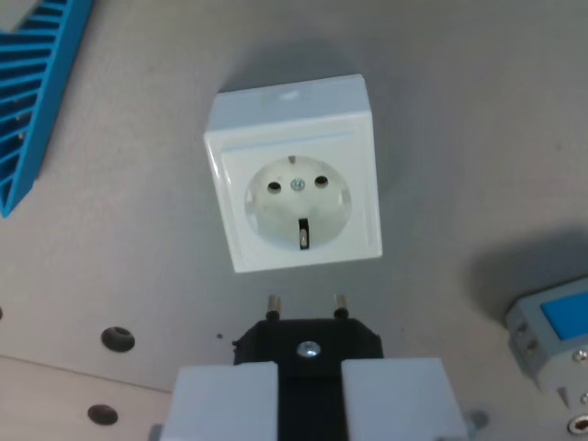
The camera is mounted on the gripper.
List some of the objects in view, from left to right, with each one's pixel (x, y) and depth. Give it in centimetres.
- blue plastic cable duct: [36, 58]; 20.1 cm
- white power socket: [293, 167]; 21.7 cm
- gray electrical connector: [548, 330]; 26.7 cm

